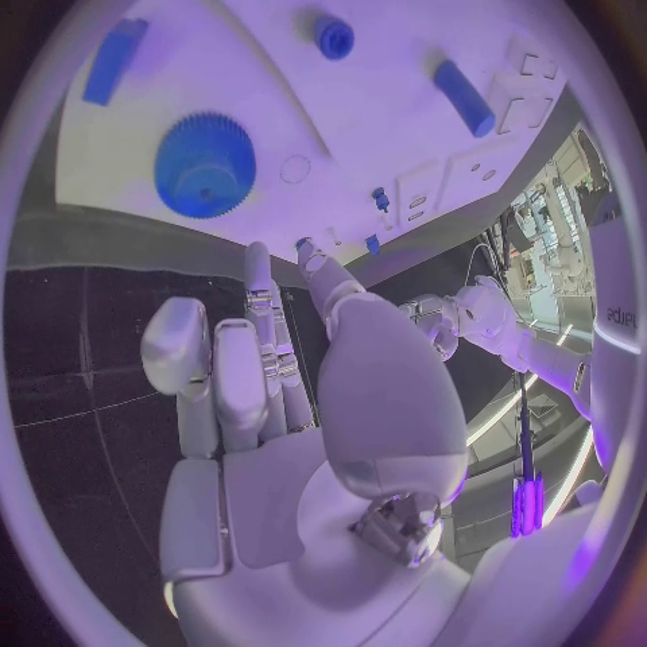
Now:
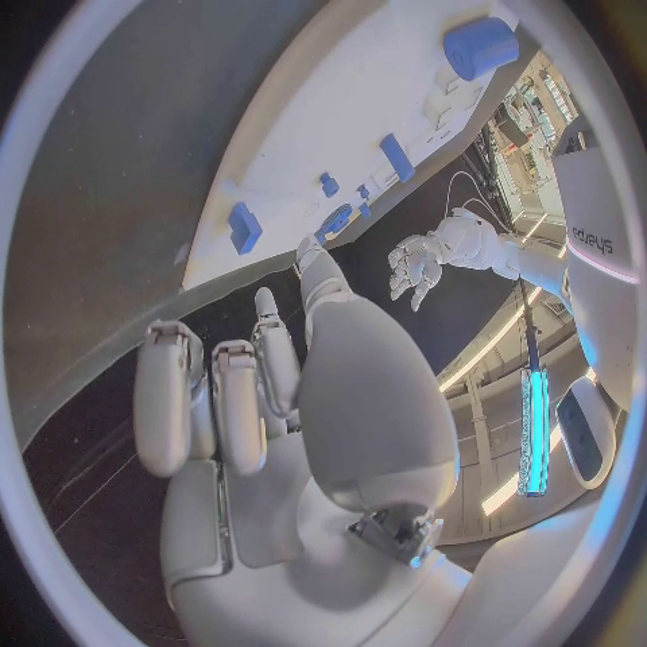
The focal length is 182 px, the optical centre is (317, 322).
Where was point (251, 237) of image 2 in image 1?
moved
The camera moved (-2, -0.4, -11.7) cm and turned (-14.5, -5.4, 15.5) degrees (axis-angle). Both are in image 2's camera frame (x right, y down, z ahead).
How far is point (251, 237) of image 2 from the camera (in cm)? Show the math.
Same point in image 1: it moved, so can't triangulate
Estimated depth ~ 11.2 cm
